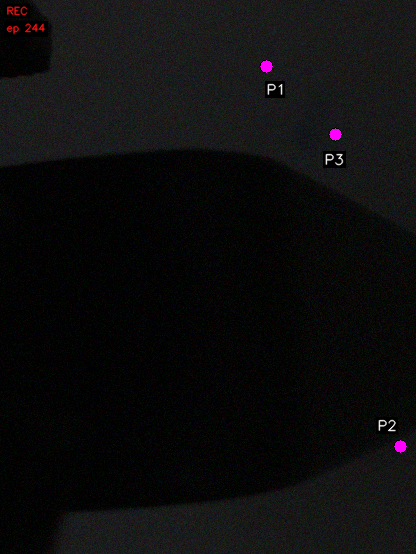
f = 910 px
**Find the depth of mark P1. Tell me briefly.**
The z-distance from the camera to mark P1 is 20.7 cm.

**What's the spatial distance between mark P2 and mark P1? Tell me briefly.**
The vector from mark P2 to mark P1 has a length of 8.8 cm.

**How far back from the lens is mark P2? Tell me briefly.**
Looking through the camera, mark P2 is about 18.9 cm away.

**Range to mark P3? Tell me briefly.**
Mark P3 has a depth from the camera of 19.9 cm.

